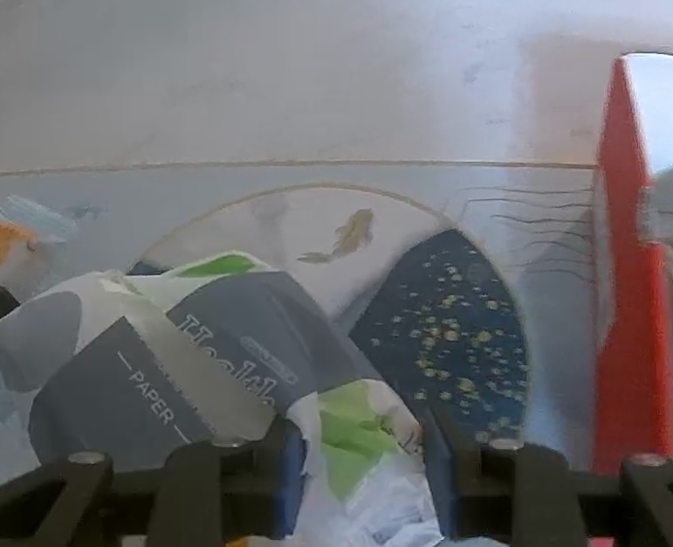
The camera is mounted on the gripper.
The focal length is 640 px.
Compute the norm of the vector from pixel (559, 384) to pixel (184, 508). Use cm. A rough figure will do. ~25 cm
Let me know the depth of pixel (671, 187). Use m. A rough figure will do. ~0.30 m
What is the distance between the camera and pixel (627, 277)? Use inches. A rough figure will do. ~10 in
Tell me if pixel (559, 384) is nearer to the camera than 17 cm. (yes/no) no
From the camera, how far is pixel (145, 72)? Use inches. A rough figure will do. ~20 in
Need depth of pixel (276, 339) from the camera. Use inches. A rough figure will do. ~6 in
